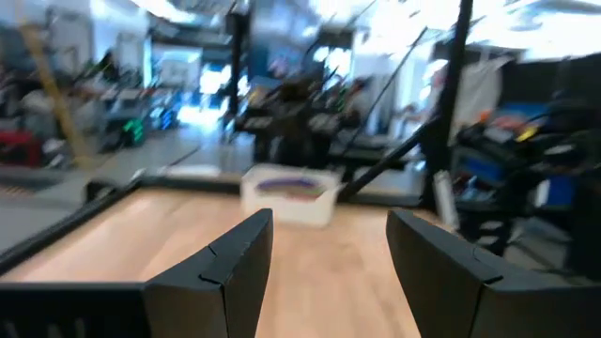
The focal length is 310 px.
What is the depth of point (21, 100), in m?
3.52
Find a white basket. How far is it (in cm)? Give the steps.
Position in the image: (307, 211)
Edges: (241, 183), (334, 201)
Size in the image = sqrt((334 - 241)**2 + (201 - 183)**2) = 95 px
Physical size ~ 19.3 cm
Depth = focal length * physical size / size in the image = 310 * 19.3 / 95 = 63.0 cm
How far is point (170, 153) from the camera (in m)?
4.53
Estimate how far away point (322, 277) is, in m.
0.45
